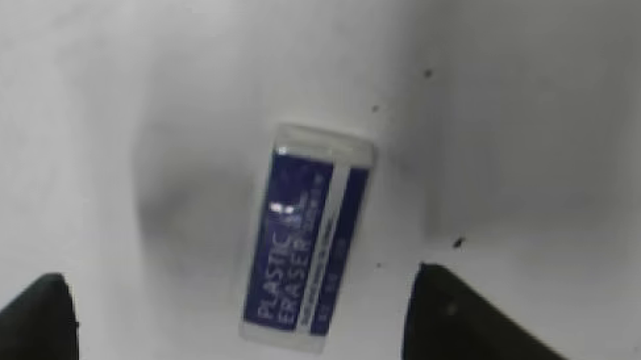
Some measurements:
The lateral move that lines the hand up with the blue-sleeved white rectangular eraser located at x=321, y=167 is 0.6 in to the right.
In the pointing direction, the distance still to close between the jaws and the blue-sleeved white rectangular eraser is 0.6 in.
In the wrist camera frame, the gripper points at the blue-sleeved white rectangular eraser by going up.
